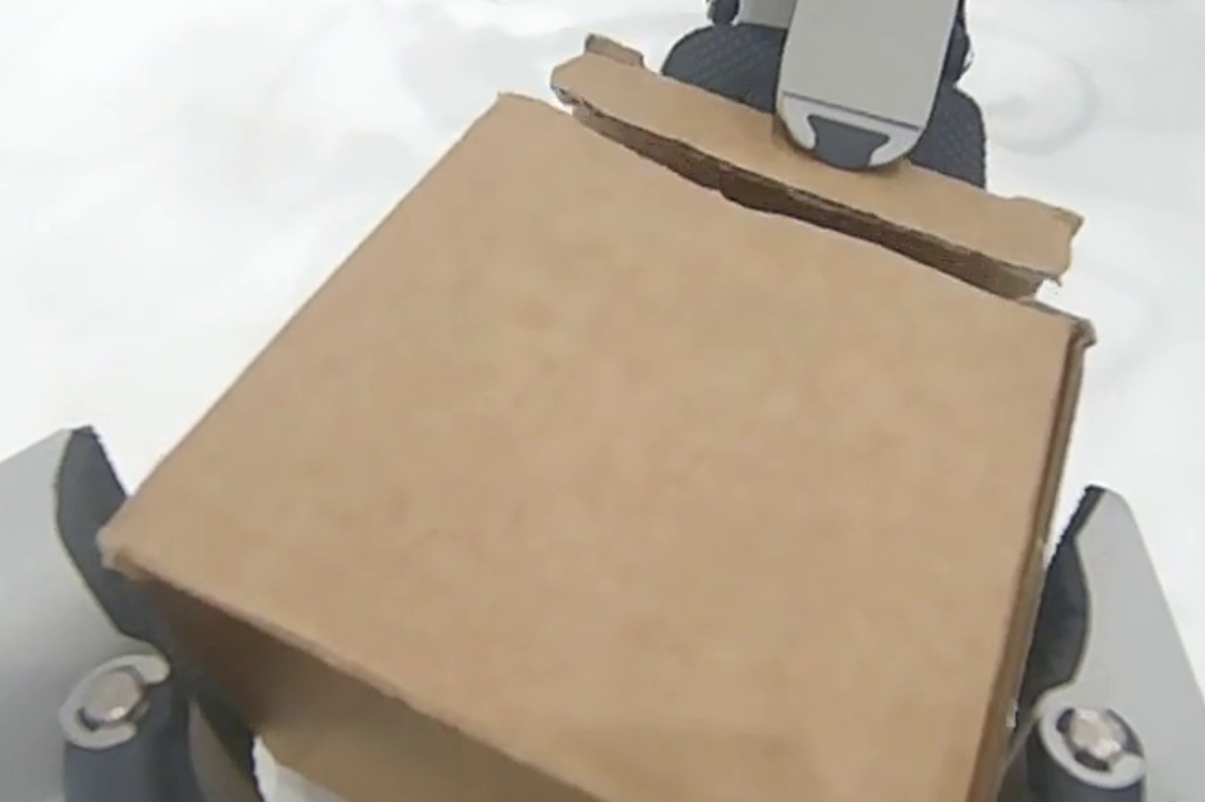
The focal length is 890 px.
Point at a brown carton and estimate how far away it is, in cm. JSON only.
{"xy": [506, 604], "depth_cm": 8.5}
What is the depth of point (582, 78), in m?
0.130
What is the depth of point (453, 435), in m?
0.089
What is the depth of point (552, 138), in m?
0.117
